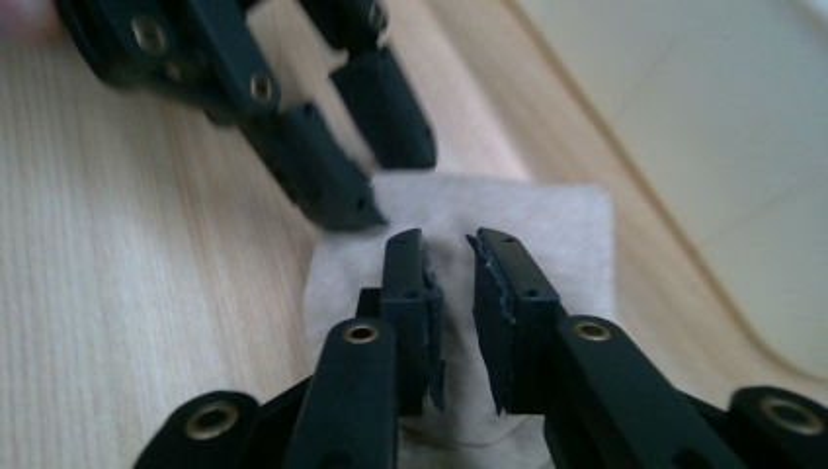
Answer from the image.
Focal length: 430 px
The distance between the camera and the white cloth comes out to 125 mm.
